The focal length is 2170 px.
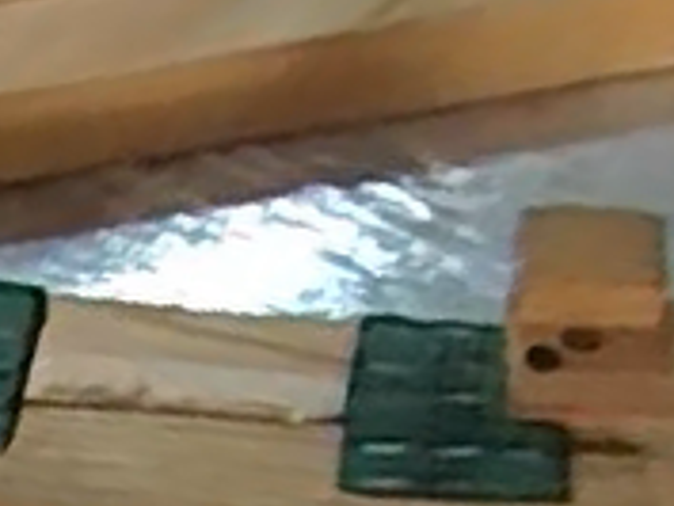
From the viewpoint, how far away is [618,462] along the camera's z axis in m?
0.47

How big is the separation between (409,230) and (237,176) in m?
0.05

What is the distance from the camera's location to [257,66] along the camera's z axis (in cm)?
58.0

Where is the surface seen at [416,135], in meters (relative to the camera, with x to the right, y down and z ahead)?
(0.022, -0.033, 0.613)

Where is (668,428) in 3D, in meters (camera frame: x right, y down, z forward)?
(0.070, 0.037, 0.479)

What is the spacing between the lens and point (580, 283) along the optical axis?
48.5 centimetres

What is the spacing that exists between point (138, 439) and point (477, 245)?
0.476ft

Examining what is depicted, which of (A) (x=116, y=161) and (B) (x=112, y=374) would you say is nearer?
(B) (x=112, y=374)

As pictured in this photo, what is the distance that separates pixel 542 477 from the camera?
470 millimetres

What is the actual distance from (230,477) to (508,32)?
0.19 m

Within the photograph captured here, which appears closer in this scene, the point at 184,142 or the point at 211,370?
the point at 211,370

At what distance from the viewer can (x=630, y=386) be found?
480 millimetres

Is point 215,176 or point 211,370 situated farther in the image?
point 215,176

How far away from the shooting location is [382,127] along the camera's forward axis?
1.999ft

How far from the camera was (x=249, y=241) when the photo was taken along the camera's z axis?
596mm

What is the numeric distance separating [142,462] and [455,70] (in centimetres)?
18.4

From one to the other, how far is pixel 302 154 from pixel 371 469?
0.496ft

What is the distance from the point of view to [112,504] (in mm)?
465

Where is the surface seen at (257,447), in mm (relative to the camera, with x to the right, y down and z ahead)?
(-17, 42, 476)

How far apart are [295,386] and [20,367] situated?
0.206 ft

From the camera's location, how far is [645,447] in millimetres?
476
